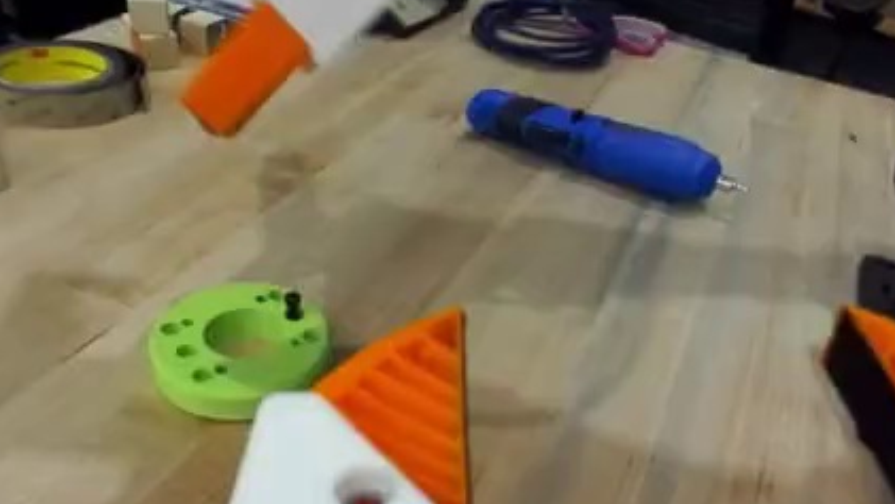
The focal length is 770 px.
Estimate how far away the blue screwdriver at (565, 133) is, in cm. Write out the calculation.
Physical span ≈ 22.7 cm
Edge pixels: (471, 102), (737, 190)
Apparent span = sqrt((737 - 471)^2 + (190 - 102)^2) = 280 px
Depth = focal length * physical span / apparent span = 770 * 22.7 / 280 = 62.4 cm
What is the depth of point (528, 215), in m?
0.55
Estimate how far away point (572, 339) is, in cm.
44.9
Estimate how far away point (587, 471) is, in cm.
37.1
